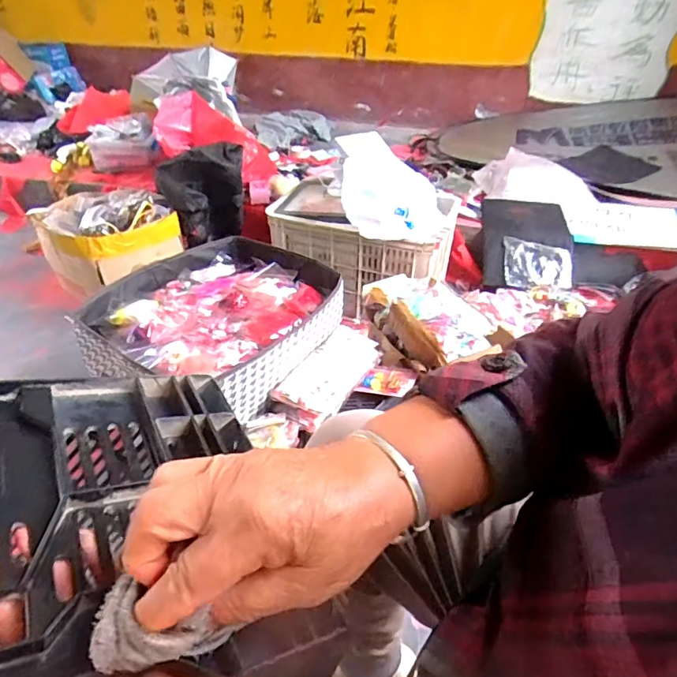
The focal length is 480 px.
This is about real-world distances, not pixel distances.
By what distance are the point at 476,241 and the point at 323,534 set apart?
1567mm

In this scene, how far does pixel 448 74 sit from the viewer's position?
8.301ft

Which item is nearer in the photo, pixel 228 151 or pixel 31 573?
pixel 31 573

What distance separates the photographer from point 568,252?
4.970 ft

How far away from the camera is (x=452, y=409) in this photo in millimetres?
267

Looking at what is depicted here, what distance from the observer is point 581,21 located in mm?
2048

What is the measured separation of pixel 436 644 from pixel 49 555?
0.284m

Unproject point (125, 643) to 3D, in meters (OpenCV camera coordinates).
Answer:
(-0.087, 0.124, 0.196)

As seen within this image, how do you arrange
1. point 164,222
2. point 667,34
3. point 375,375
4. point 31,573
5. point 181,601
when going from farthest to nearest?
1. point 667,34
2. point 164,222
3. point 375,375
4. point 31,573
5. point 181,601

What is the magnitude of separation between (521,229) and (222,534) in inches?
62.15

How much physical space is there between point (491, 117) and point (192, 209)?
169.5 centimetres

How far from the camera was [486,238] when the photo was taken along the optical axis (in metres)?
1.640

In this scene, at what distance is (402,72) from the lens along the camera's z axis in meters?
2.594

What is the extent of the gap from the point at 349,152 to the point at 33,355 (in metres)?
1.069

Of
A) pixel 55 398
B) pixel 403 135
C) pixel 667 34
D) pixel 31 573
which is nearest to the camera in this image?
pixel 31 573

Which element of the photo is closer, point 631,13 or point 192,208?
point 192,208

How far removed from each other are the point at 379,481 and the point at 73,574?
160mm

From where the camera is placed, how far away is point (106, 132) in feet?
6.766

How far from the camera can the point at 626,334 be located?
0.912 ft

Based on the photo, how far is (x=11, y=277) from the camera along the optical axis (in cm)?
169.7

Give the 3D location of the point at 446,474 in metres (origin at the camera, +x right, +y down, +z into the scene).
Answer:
(0.055, 0.070, 0.248)

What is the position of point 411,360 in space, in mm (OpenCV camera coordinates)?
(146, 45, 962)

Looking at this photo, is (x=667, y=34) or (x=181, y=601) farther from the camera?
(x=667, y=34)
